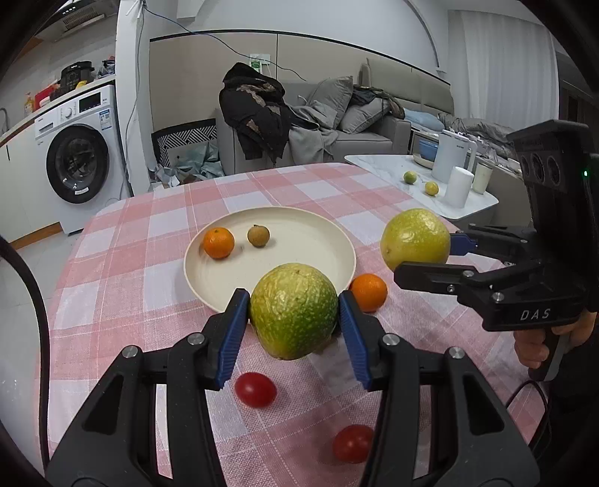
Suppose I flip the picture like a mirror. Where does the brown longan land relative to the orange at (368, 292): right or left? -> Right.
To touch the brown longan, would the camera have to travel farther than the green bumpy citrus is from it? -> Yes.
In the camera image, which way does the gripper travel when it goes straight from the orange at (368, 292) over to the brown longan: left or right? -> Left.
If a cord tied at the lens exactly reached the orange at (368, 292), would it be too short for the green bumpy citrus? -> No.
